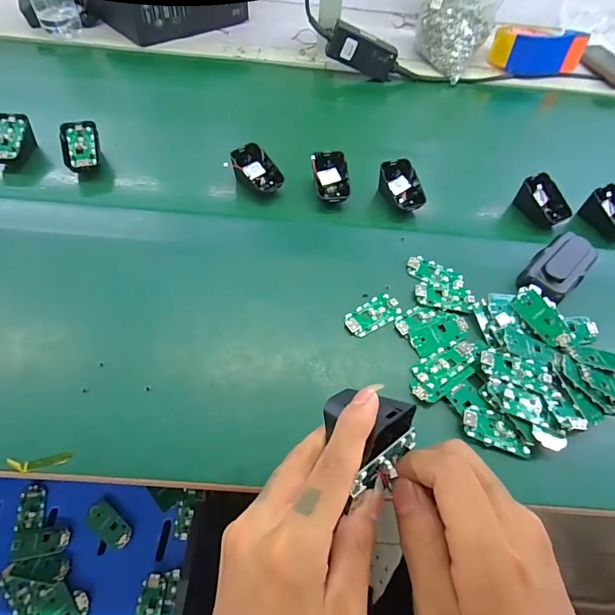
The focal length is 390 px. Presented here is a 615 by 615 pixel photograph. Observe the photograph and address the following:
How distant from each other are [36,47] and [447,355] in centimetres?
88.4

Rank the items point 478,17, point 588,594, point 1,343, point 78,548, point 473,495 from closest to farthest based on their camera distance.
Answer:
point 473,495, point 1,343, point 78,548, point 478,17, point 588,594

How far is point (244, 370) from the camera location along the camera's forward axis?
1.254ft

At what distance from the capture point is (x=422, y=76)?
71.4cm

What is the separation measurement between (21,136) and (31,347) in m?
0.315

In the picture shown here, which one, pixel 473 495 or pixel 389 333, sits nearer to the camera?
pixel 473 495

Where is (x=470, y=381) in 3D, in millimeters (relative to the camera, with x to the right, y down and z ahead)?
(157, 71, 380)

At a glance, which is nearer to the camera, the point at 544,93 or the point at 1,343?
the point at 1,343

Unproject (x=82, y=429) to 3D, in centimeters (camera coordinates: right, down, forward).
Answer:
(-19.2, 10.4, 33.6)

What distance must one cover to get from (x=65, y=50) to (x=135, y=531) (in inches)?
32.25

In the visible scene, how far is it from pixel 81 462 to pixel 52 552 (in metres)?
0.250

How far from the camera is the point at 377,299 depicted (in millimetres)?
426

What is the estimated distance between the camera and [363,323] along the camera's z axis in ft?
1.343

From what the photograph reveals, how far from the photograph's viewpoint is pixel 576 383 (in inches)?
14.57

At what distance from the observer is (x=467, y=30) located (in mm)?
689

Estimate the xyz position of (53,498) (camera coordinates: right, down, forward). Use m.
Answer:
(-0.325, 0.245, 0.506)

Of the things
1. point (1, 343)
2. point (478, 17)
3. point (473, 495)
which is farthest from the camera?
point (478, 17)

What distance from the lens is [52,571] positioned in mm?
465

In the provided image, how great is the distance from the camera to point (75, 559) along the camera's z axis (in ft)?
1.554

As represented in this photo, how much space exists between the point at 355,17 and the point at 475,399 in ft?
2.861

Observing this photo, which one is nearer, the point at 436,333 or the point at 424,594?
the point at 424,594

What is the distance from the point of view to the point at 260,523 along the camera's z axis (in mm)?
177

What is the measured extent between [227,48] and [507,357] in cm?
70.4
